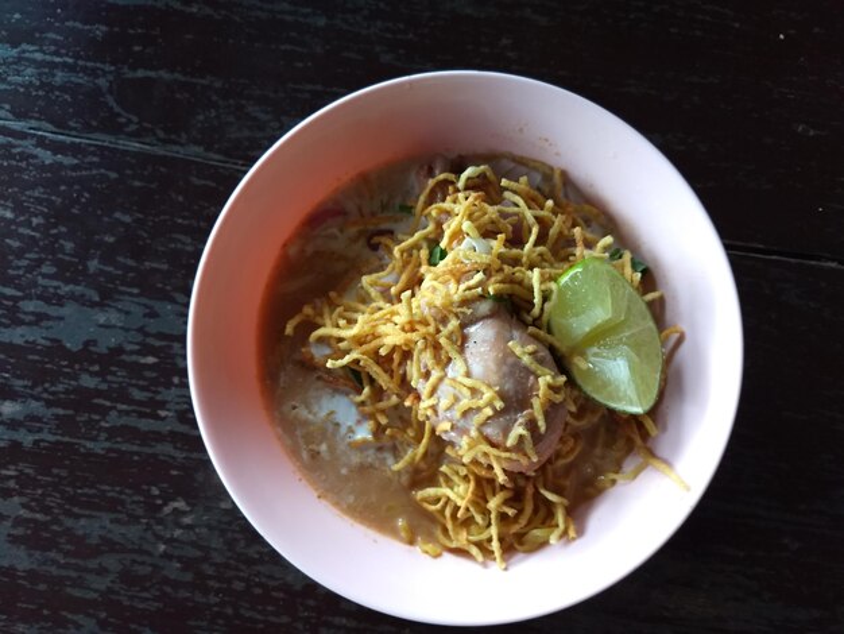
[request] How far would I have to move to get from the white bowl at pixel [430, 132] to the bowl rim at pixel [364, 95] in a straight line? No need to be exact. Write numbers in words.
[reply] Three centimetres.
[request] Width of the cooked meat piece please. No need to be exact. Write numbers in words.
[reply] Four centimetres.
[request] What's the real length of the lime wedge, longest dimension? No need to be exact. Write numbers in words.
[reply] Five centimetres.
[request] Measure the straight-line distance from the lime wedge at pixel [607, 336] to the cooked meat piece at pixel [506, 385]. No need to be exact. Write numbers in words.
[reply] Four centimetres.
[request] will need to grip the bowl rim, how wide is it
No need to be exact. Write numbers in words.
[reply] Seventeen centimetres.
[request] Where along the depth axis is the cooked meat piece, counting from the camera? No need to be exact. Write numbers in words.
[reply] Forty centimetres.
[request] How broad is the white bowl? No need to be exact. Write numbers in words.
[reply] Seventeen centimetres.
[request] Would the lime wedge make it through a 5 centimetres-wide passage? Return a boolean.
[reply] True
